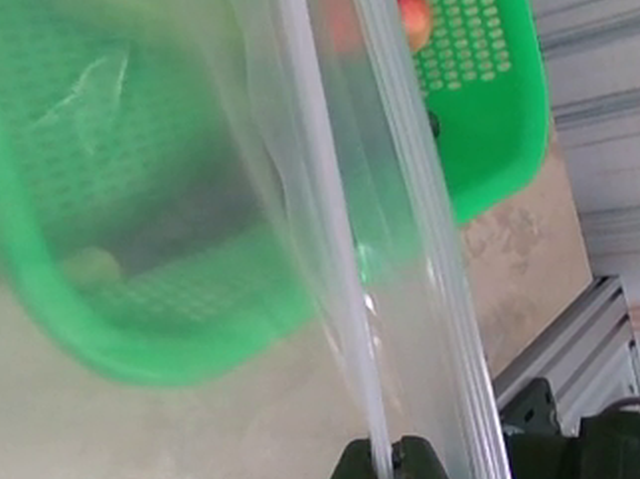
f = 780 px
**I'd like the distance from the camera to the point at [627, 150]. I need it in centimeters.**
The camera is 75.1 cm from the point at [627, 150].

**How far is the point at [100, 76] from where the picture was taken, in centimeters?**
Looks like 33.7 cm.

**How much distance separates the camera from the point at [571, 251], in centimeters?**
Roughly 72.3 cm.

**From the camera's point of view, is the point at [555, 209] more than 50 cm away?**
yes

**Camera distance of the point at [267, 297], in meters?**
Somewhere near 0.315 m.

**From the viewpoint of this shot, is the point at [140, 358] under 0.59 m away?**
yes

